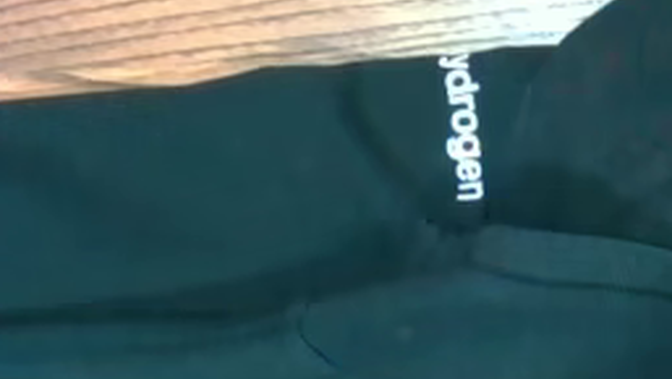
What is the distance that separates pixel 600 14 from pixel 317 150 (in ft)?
0.379

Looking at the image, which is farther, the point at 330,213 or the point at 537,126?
the point at 330,213

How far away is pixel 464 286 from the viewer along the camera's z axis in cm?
26.1

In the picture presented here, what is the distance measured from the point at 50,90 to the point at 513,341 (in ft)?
0.752

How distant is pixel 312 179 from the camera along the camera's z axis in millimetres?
329

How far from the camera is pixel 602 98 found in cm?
26.5

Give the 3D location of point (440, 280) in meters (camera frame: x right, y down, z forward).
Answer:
(0.034, 0.029, 0.269)

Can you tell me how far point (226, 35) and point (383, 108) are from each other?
74mm

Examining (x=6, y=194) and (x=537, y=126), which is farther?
(x=6, y=194)

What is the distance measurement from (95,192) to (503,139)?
0.169 m

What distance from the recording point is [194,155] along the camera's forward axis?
0.349 metres

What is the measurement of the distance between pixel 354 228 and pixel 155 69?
0.356ft

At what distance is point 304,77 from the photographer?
1.083 ft

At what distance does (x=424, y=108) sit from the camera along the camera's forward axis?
1.016 feet

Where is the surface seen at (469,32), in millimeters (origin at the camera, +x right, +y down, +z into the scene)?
(49, -57, 312)

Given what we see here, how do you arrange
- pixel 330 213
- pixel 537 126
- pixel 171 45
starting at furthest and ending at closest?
pixel 171 45, pixel 330 213, pixel 537 126

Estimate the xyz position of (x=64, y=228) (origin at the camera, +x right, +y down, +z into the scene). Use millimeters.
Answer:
(-106, 17, 366)

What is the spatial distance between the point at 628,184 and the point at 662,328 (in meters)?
0.047

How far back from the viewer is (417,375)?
0.275 metres

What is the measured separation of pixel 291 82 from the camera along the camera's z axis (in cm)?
33.2

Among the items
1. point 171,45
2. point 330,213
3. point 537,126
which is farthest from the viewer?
point 171,45

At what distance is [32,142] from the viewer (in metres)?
0.377
